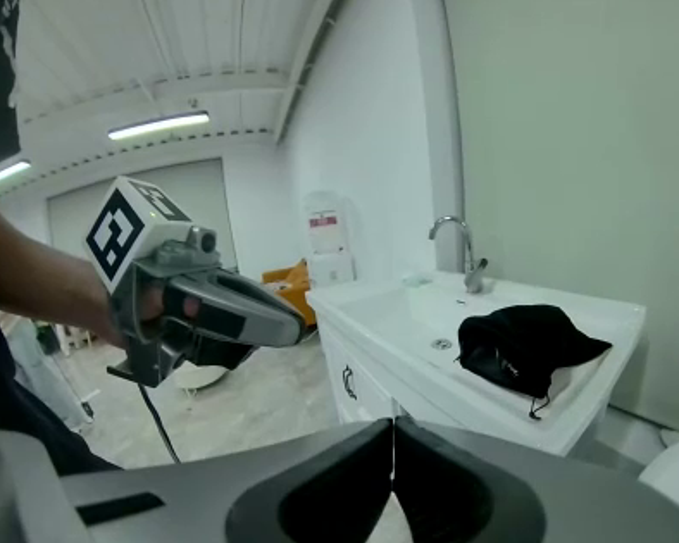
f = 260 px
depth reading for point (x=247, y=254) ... 407 cm
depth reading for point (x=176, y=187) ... 370 cm
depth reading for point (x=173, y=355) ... 21 cm
